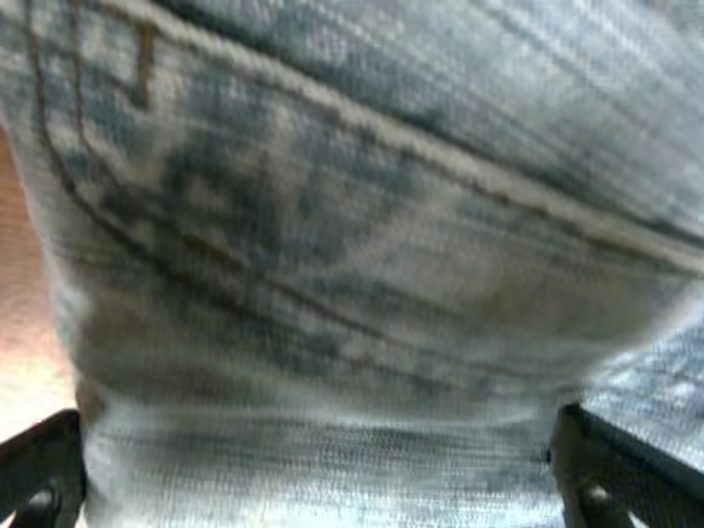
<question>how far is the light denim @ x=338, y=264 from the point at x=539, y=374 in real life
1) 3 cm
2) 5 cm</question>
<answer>2</answer>
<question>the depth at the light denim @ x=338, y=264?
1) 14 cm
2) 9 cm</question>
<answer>2</answer>
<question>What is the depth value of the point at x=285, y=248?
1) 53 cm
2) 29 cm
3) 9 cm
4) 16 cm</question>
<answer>3</answer>
